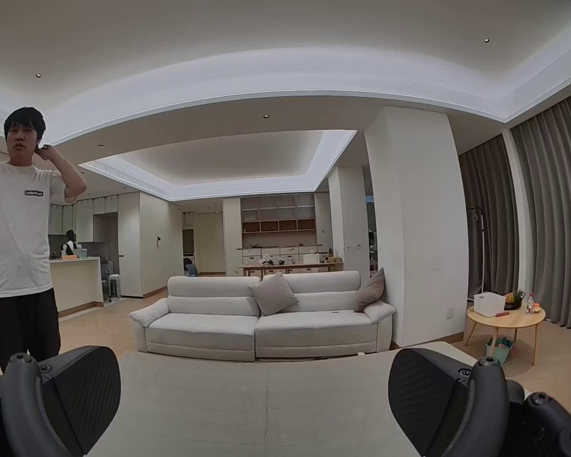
(1) Quick one: depth of the spot at pixel <278, 224>? Answer in a sentence.
Solution: Looking through the camera, the spot at pixel <278, 224> is about 5.94 m away.
(2) How far is the spot at pixel <194, 382> from where the picture was taken? Answer in a sentence.
Solution: From the lens, the spot at pixel <194, 382> is about 0.95 m away.
(3) What depth does the camera see the spot at pixel <215, 77> at? Answer in a sentence.
Solution: Looking through the camera, the spot at pixel <215, 77> is about 1.87 m away.
